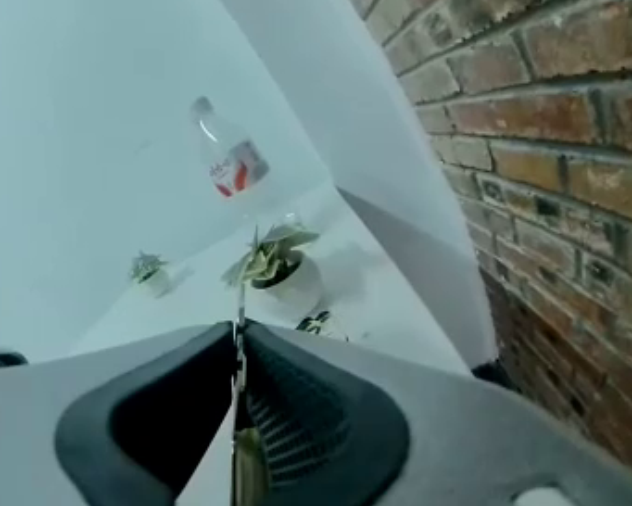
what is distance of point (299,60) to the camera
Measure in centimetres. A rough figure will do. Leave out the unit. 43
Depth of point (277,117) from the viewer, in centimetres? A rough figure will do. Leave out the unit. 59
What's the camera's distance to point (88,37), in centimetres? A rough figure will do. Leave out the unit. 44
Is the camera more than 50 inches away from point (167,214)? No
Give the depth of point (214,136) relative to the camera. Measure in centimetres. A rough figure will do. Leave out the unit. 28
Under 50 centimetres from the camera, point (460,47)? Yes
